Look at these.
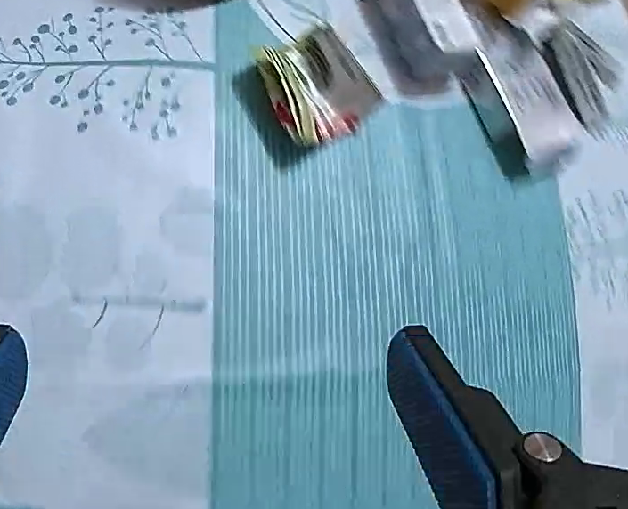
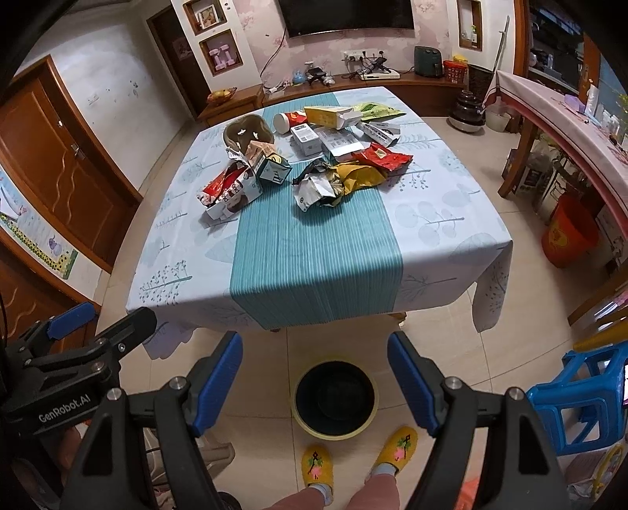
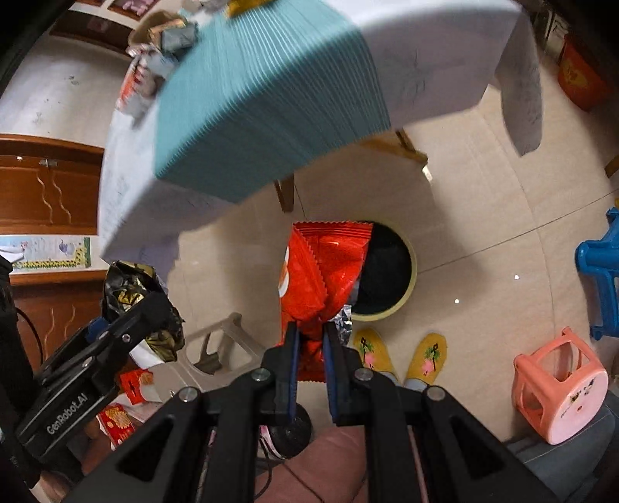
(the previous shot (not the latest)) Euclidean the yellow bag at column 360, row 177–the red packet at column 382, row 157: 8.4 cm
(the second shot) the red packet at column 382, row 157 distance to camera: 37.7 cm
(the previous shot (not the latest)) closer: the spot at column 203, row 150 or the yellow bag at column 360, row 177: The yellow bag at column 360, row 177
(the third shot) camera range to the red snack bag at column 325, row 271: 12.0 cm
